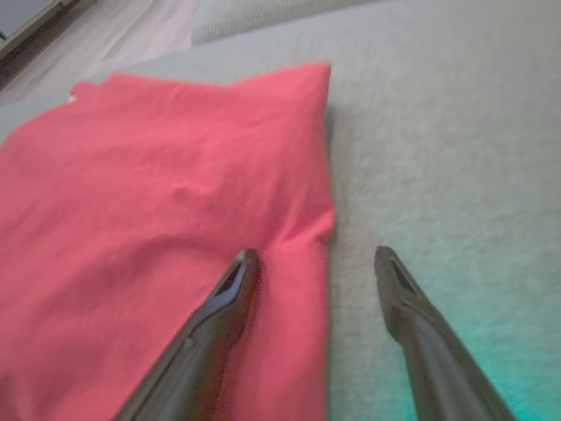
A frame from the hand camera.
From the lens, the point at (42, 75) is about 1.76 m away.
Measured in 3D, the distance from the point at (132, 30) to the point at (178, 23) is 0.36 m.
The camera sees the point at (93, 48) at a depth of 1.74 m.
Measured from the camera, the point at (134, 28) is 1.71 m away.
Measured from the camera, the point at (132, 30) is 1.70 m away.
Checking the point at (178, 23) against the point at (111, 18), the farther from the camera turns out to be the point at (111, 18).
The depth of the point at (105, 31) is 1.85 m.
